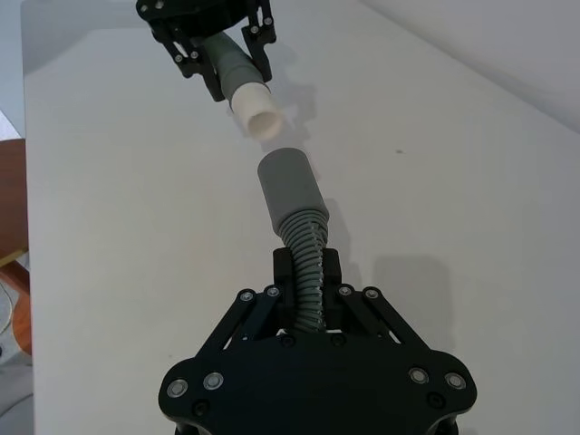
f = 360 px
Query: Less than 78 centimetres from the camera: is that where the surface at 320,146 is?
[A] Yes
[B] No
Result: [A] Yes
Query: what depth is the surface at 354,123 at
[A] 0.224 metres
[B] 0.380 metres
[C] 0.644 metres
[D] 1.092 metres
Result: [B] 0.380 metres
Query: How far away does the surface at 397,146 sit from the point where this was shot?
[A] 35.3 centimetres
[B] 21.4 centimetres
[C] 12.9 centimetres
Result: [A] 35.3 centimetres
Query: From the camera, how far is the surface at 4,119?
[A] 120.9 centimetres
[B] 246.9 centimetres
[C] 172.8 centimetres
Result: [A] 120.9 centimetres
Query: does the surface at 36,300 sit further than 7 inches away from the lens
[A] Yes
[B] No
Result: [A] Yes
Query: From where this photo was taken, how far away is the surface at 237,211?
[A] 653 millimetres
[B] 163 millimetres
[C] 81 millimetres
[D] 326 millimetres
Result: [D] 326 millimetres
